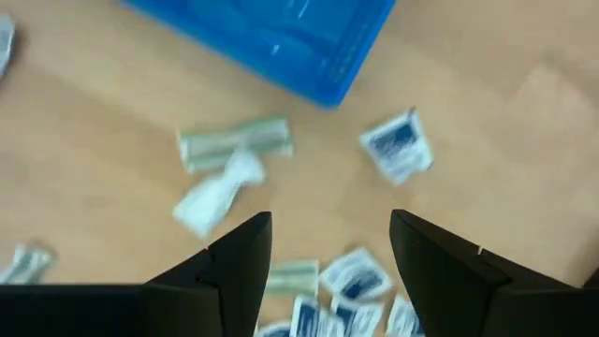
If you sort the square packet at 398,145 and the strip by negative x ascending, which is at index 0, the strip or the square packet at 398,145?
The square packet.
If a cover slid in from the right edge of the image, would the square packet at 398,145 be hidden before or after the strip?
Before.
